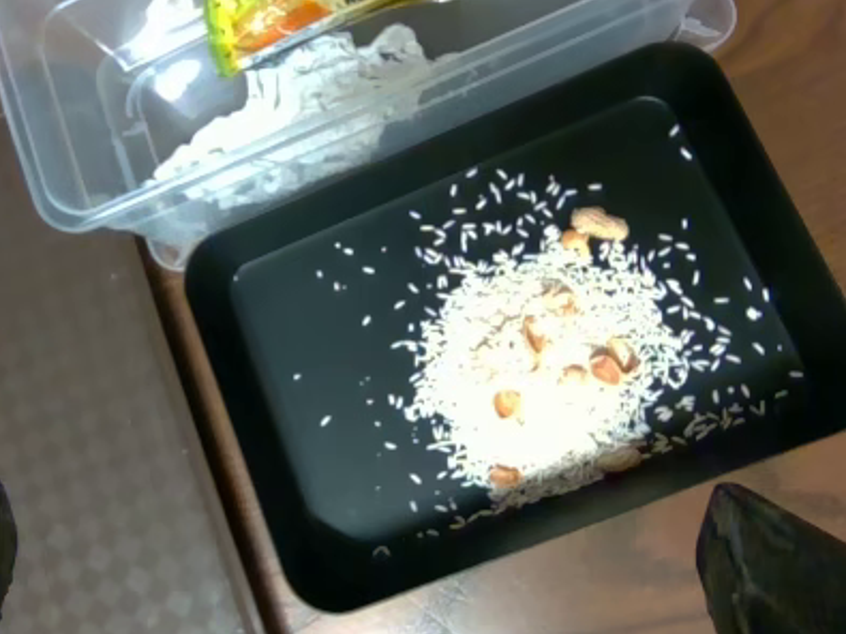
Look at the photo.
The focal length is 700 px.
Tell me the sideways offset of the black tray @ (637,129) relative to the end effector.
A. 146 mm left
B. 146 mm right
B
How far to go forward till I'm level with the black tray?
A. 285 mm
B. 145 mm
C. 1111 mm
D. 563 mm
A
